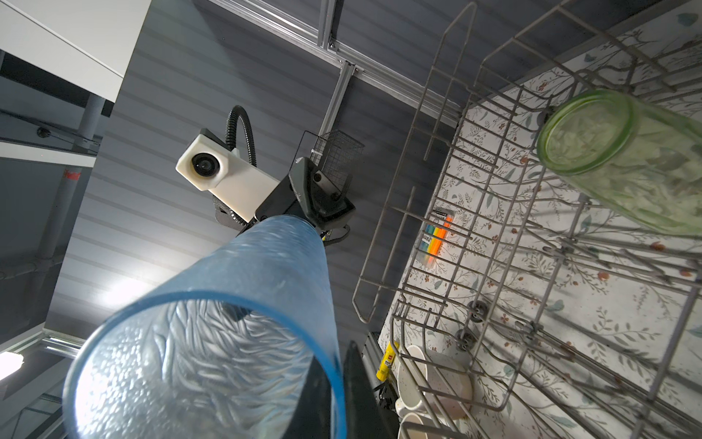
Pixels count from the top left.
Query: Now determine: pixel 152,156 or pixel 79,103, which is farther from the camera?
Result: That would be pixel 79,103.
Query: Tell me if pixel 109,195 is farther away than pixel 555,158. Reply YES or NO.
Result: YES
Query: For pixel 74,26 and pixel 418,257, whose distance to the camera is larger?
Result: It's pixel 74,26.
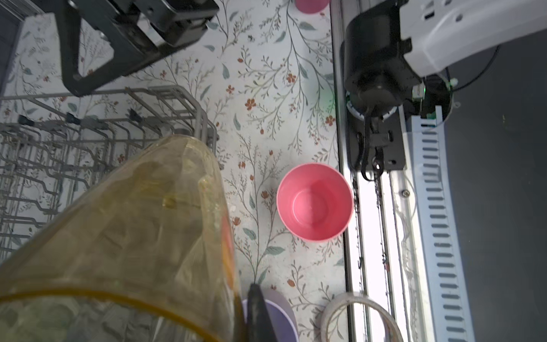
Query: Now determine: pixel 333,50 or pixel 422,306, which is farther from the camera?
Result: That would be pixel 333,50.
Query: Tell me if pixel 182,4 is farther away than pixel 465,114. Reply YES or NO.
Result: NO
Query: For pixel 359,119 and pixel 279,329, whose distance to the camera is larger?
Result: It's pixel 359,119.
